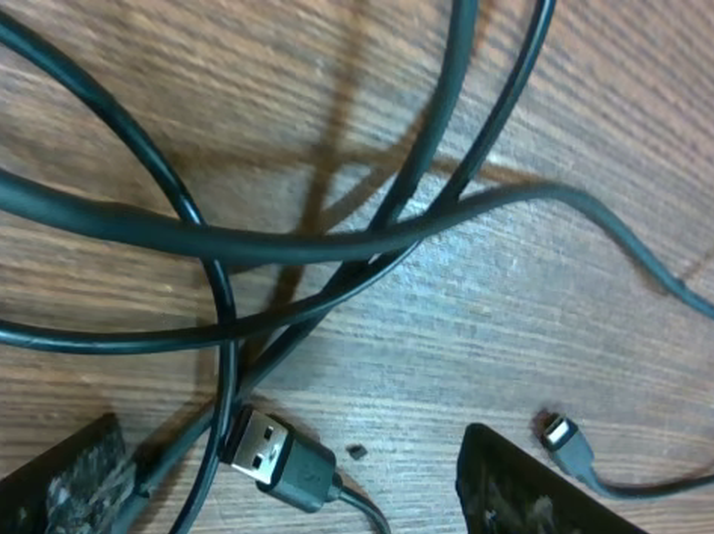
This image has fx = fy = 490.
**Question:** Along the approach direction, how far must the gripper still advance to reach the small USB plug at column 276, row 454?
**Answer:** 0.9 centimetres

